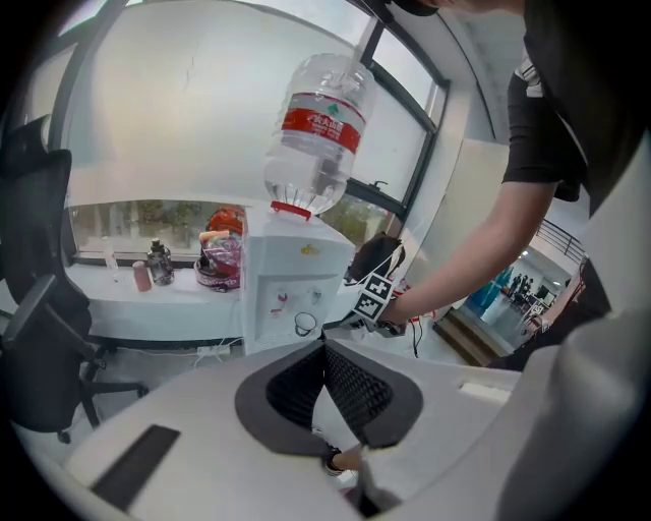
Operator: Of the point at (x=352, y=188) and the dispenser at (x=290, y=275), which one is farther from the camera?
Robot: point at (x=352, y=188)
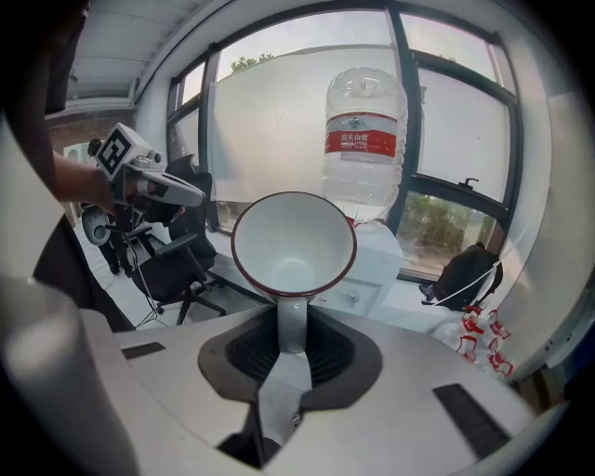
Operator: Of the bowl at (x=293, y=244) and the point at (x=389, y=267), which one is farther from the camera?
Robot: point at (x=389, y=267)
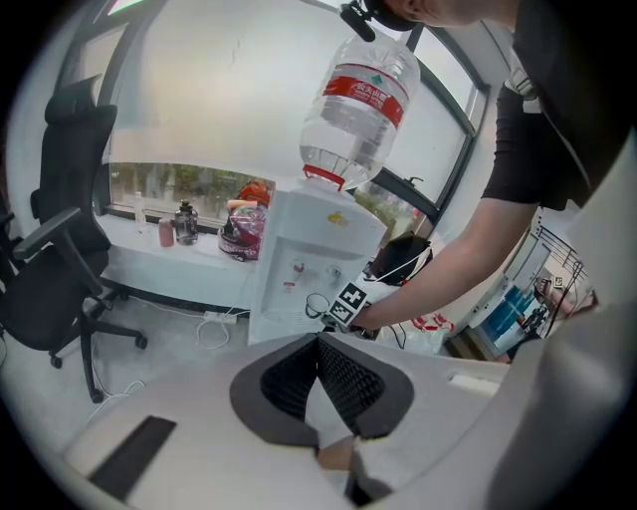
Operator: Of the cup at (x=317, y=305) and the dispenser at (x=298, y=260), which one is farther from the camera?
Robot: cup
